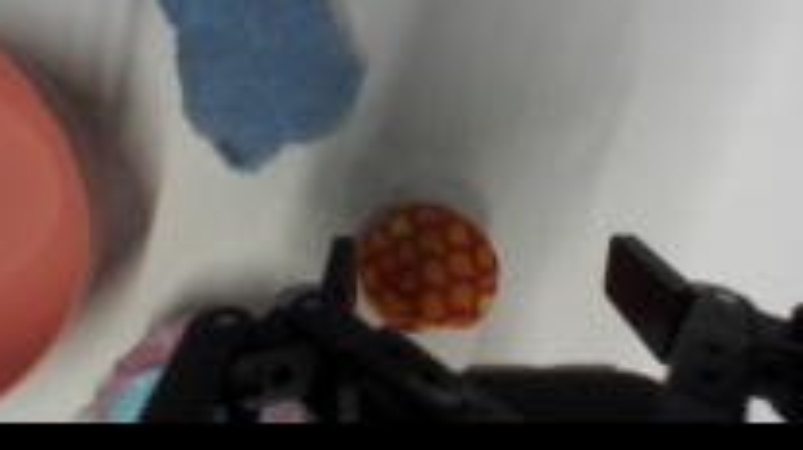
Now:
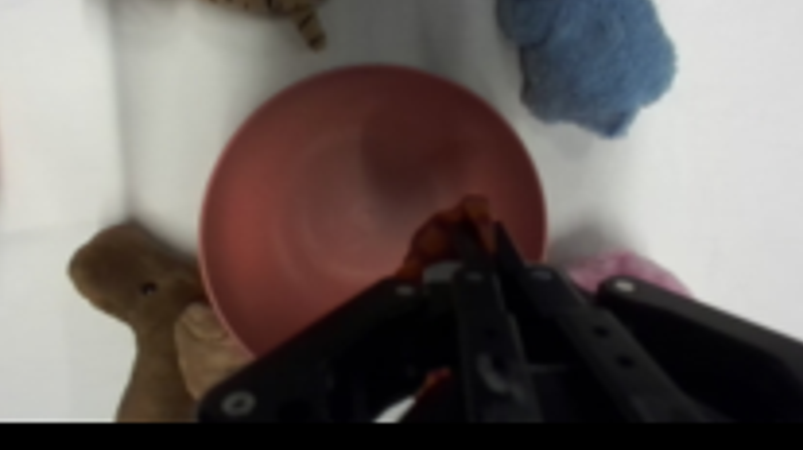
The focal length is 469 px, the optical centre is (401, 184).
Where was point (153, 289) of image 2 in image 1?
out of view
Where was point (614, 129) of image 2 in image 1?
[243, 160]
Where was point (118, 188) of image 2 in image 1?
out of view
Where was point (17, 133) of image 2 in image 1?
out of view
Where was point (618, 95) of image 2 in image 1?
[240, 115]
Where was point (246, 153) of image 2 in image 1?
out of view
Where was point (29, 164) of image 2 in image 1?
out of view
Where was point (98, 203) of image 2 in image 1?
out of view
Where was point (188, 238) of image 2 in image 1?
out of view
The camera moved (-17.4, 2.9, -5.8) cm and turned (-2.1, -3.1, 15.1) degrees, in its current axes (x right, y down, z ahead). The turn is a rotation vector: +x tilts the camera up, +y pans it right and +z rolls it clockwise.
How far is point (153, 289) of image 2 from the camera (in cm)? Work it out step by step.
Match in image 1: out of view, so can't triangulate
Estimated depth ≈ 25.0 cm
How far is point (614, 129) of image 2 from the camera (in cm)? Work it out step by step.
Match in image 1: (243, 160)
Lens distortion: small
With the camera's turn undone = (243, 160) rotated by (2.1, 3.1, -15.1) degrees = (267, 182)
Disparity in x = 267 - 614 = -347 px
Pixels from centre = 267 - 401 = -134 px
Depth = (focal length × move right - pixels from centre × move ahead) / disparity = (469 × (-17.4) - (-134) × (-5.8)) / (-347) = (-8160.6 - 777.2) / (-347) = -8937.8 / (-347) = 25.8 cm
